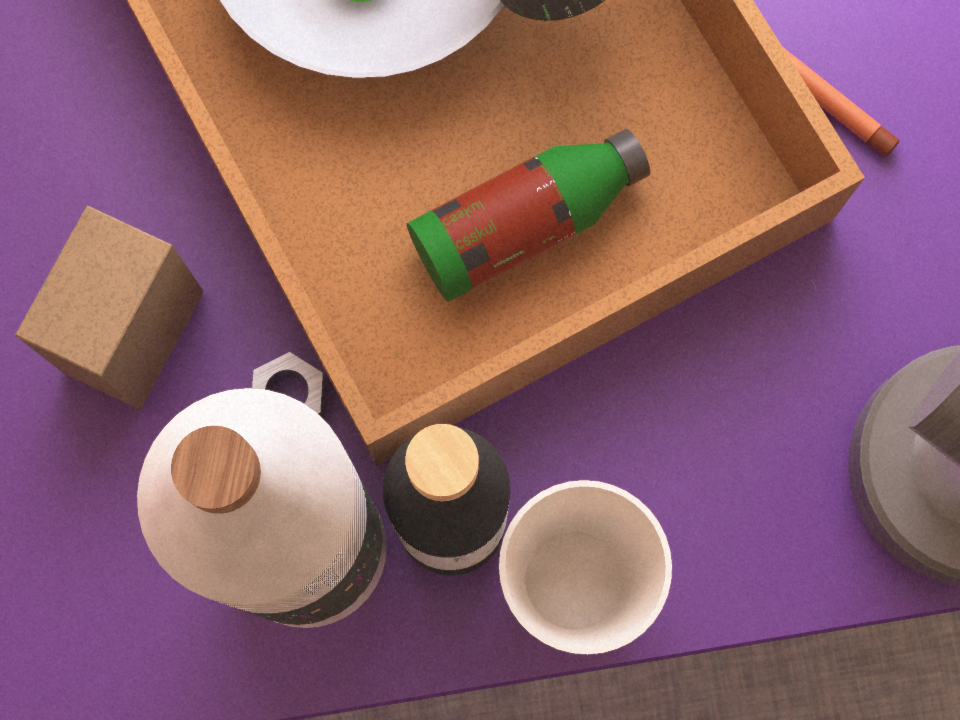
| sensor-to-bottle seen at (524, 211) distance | 84.1 centimetres |
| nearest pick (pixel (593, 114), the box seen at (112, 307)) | the box seen at (112, 307) |
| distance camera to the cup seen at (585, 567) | 84.8 centimetres |
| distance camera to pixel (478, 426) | 86.9 centimetres |
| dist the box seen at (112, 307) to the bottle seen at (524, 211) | 22.5 centimetres |
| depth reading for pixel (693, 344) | 87.9 centimetres |
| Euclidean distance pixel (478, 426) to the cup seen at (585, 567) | 9.9 centimetres |
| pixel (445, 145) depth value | 90.1 centimetres |
